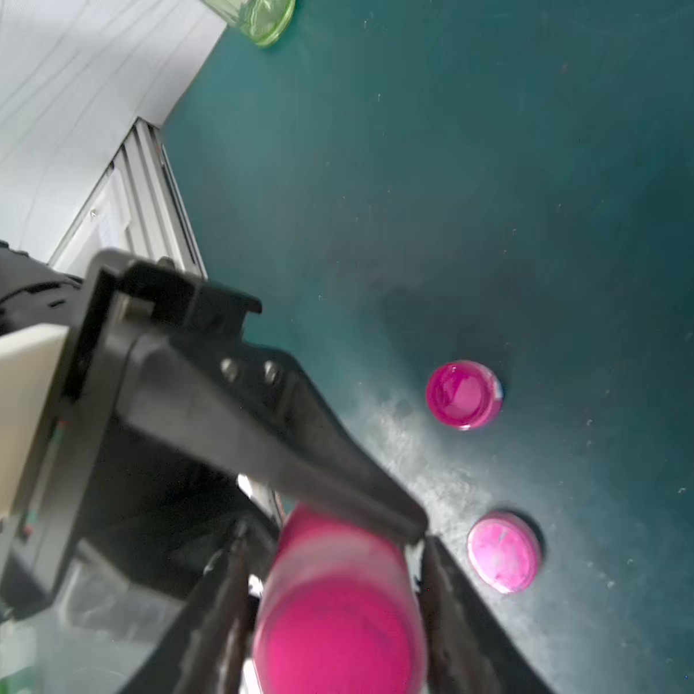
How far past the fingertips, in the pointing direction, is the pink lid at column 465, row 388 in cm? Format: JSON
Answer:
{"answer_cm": 11.4}
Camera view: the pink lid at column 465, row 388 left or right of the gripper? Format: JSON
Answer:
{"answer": "right"}
